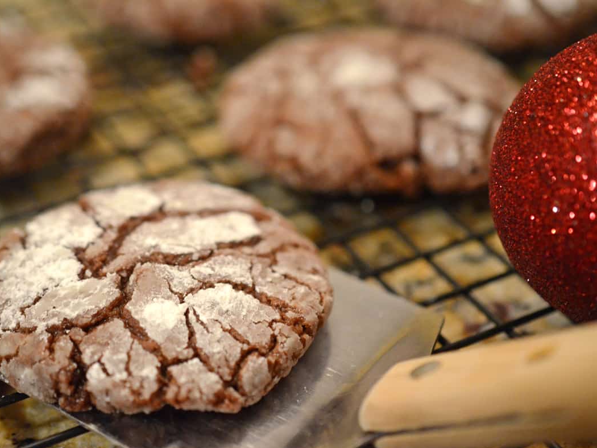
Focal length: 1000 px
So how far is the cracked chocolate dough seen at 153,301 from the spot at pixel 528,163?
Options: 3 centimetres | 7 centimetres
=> 7 centimetres
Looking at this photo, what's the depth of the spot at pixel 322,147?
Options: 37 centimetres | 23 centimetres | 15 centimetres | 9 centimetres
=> 23 centimetres
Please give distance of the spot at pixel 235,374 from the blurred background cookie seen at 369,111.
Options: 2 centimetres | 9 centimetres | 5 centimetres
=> 9 centimetres
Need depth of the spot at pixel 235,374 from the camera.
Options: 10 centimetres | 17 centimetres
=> 17 centimetres
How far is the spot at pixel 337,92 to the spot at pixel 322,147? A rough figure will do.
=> 2 centimetres
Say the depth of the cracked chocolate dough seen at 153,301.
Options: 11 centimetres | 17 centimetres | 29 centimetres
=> 17 centimetres
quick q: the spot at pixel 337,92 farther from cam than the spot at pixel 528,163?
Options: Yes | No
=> Yes
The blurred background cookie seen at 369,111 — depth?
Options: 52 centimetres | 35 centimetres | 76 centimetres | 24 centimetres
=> 24 centimetres
